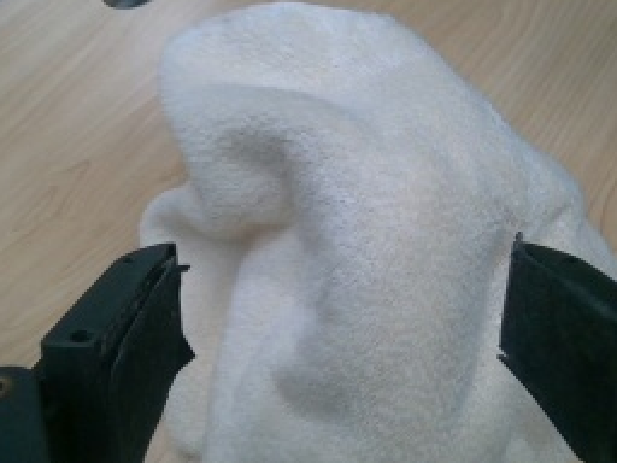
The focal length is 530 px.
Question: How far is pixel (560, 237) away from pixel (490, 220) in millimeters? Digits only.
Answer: 43

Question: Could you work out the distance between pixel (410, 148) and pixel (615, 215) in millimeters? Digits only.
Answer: 165

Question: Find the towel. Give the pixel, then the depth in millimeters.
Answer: (345, 273), 173 millimetres

